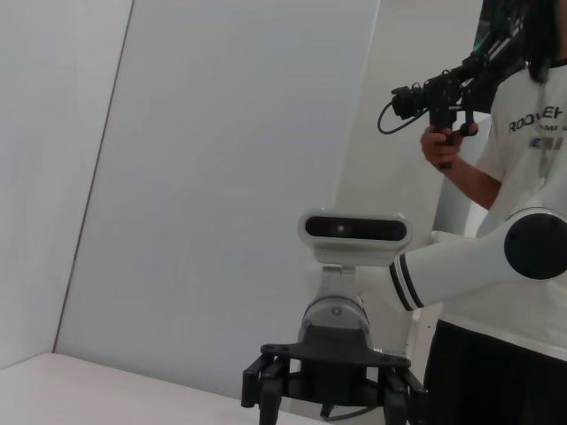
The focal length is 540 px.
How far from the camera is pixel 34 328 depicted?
0.80 metres

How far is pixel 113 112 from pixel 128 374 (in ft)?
1.37

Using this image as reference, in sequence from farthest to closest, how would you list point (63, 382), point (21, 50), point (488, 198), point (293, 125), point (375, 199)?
point (375, 199) → point (488, 198) → point (293, 125) → point (63, 382) → point (21, 50)

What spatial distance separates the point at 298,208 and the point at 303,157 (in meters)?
0.08

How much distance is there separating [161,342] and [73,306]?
155 millimetres

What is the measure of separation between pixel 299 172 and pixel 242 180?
92 mm

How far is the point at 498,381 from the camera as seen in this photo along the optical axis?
41.57 inches

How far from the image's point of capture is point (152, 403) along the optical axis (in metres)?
0.74

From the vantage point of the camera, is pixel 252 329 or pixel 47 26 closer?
pixel 47 26

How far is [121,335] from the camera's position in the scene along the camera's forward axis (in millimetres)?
868

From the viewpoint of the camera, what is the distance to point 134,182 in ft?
2.88

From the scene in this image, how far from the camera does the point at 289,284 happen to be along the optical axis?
33.57 inches

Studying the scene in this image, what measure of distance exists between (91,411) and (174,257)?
0.27m

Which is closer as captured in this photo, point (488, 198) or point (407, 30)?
point (488, 198)

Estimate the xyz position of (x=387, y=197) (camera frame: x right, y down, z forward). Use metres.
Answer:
(0.393, -0.064, 1.934)

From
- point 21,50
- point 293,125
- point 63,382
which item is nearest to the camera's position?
point 21,50

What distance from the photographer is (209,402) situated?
2.600 ft

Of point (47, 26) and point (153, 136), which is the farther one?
point (153, 136)

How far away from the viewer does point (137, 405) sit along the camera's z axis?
0.72m

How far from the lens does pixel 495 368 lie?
106.3 centimetres

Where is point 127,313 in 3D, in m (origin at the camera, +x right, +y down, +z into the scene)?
(-0.241, 0.159, 0.870)

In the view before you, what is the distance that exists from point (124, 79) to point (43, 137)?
0.688 feet

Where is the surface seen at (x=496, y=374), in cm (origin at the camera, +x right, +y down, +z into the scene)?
(42.5, 31.0, 106.0)
